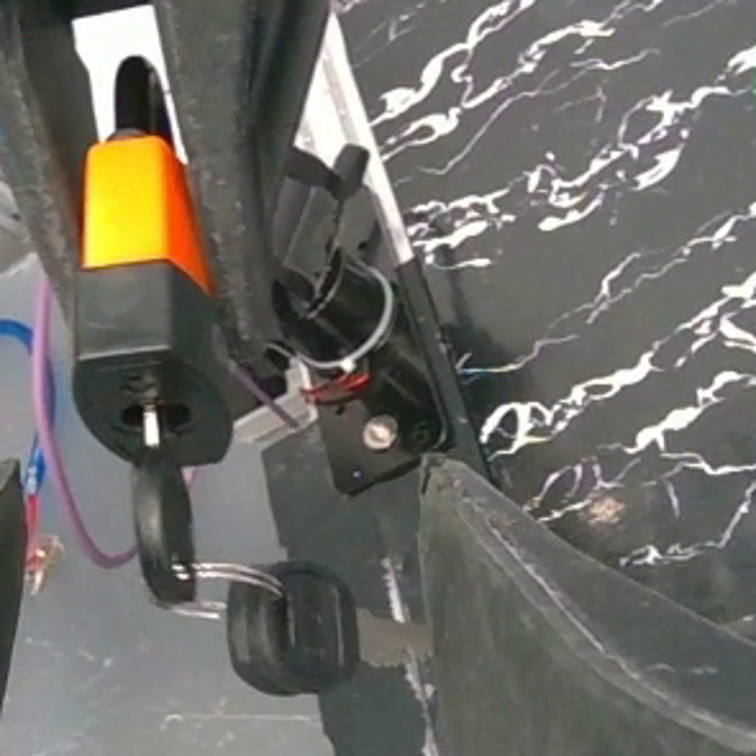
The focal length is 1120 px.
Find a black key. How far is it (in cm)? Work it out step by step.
Position in the image: (290, 631)
Endpoints: (286, 562), (298, 692)
Apparent size = sqrt((298 - 286)^2 + (692 - 562)^2) = 131 px
Actual size ≈ 2.3 cm
Depth = focal length * actual size / apparent size = 1120 * 2.3 / 131 = 19.7 cm
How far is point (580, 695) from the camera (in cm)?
8.0
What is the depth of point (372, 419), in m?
0.599
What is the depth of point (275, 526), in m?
0.614
